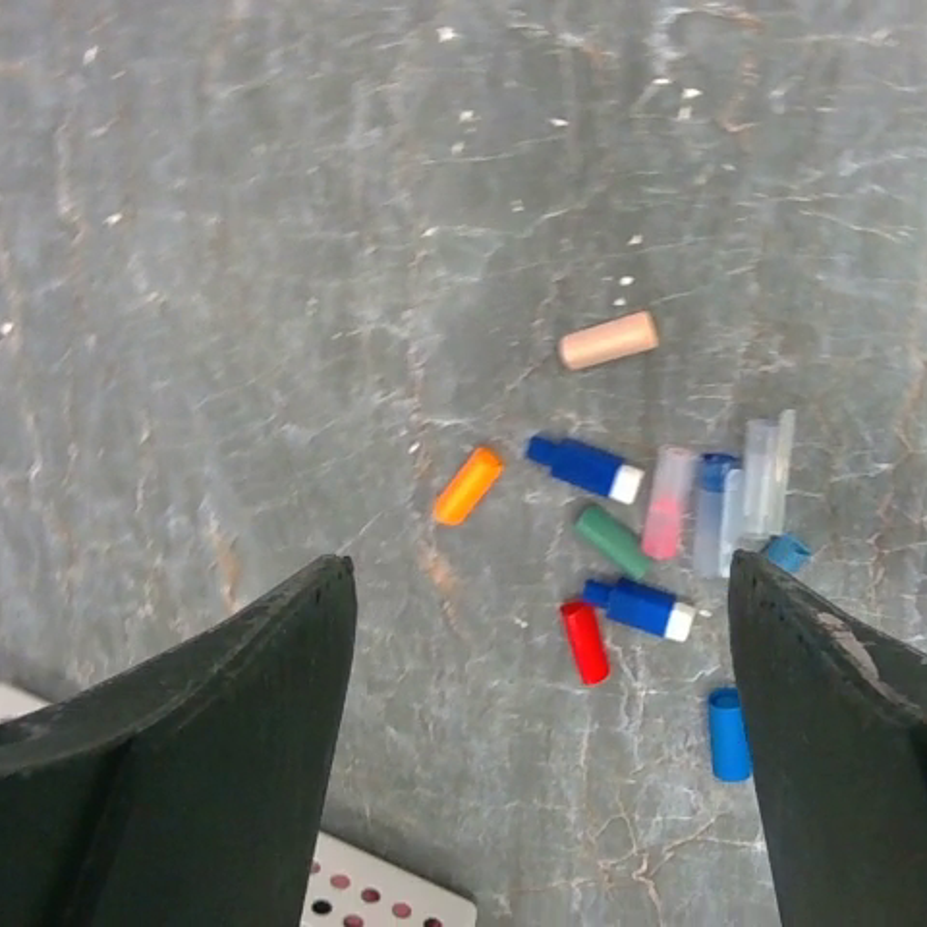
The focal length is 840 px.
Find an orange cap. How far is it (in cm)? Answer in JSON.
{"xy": [468, 485], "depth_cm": 30.7}
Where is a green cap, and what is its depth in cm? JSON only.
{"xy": [609, 539], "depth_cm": 29.7}
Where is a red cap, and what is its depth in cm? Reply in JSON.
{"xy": [586, 640], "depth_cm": 31.1}
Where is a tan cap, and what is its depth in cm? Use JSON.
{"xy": [609, 340], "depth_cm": 27.8}
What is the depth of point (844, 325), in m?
0.26
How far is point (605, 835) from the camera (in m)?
0.34
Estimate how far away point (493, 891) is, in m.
0.37
